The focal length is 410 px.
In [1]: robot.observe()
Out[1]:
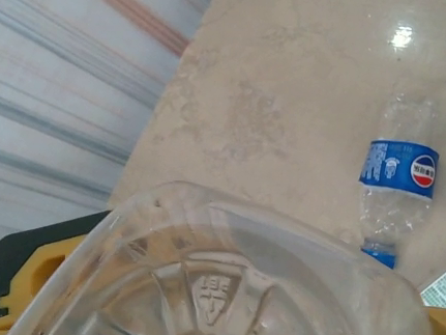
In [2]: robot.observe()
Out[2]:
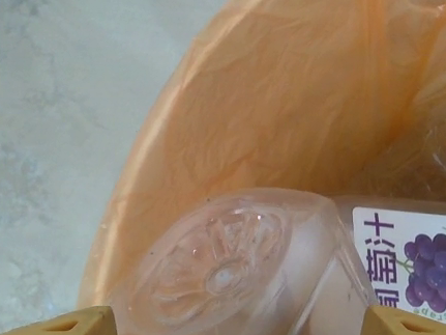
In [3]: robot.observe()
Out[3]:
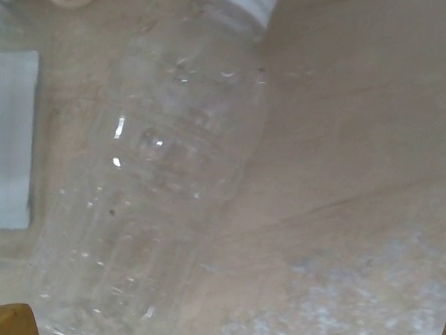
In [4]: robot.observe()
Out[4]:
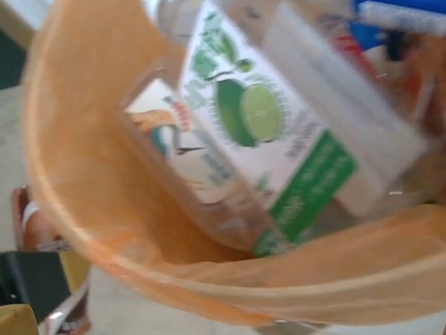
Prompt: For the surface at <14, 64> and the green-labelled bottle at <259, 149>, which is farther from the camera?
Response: the surface at <14, 64>

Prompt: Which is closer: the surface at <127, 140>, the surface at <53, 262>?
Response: the surface at <127, 140>

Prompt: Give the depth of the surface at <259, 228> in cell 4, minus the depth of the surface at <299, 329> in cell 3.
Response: 2.8 cm

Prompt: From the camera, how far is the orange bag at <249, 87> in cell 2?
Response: 14.7 cm

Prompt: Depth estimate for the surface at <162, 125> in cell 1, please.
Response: 64.7 cm

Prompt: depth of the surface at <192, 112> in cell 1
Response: 61.0 cm

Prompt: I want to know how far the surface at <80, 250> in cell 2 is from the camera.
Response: 47.7 cm

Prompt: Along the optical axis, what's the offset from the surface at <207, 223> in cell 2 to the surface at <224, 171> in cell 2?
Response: 2.4 cm

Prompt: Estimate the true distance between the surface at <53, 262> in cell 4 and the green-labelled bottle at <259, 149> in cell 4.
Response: 23.2 cm

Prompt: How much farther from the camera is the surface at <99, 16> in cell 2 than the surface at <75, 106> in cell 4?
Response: 35.6 cm

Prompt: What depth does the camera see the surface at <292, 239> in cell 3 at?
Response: 18.2 cm

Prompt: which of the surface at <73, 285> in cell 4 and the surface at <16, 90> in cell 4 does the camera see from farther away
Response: the surface at <16, 90> in cell 4

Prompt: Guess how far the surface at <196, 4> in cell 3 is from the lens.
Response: 16.0 cm

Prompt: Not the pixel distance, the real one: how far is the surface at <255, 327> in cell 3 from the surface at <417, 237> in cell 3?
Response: 8.1 cm

